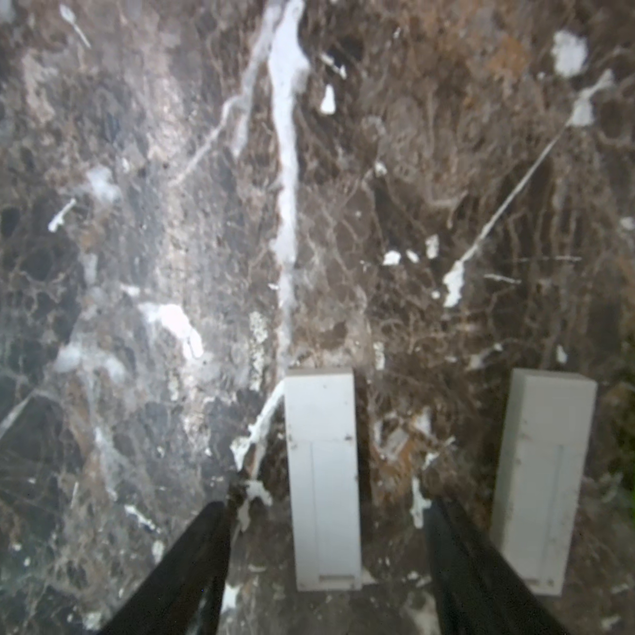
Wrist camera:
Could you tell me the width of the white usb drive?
1.9 cm.
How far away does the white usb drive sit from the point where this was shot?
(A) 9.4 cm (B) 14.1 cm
A
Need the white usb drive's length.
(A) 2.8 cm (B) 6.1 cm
B
